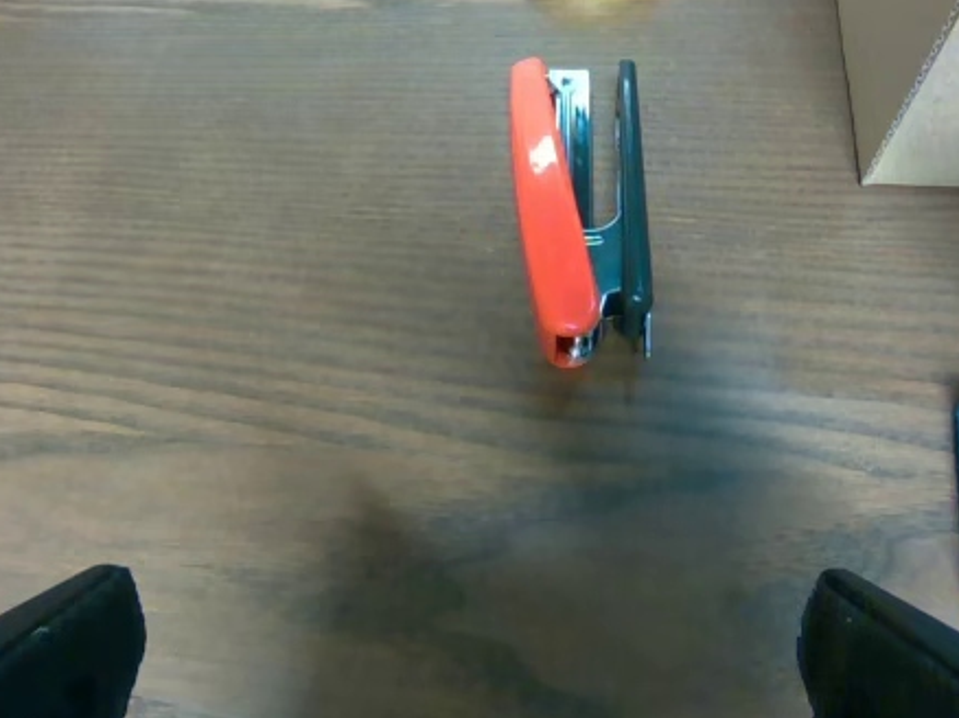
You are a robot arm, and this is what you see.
[INFO] L/R of the red stapler near [587, 257] w.r.t. gripper: right
[INFO] wrist cam up-down from the gripper's centerline to the red stapler near [587, 257]: 0.6 in up
[INFO] forward gap from the jaw tips along the approach axis to the red stapler near [587, 257]: 4.1 in
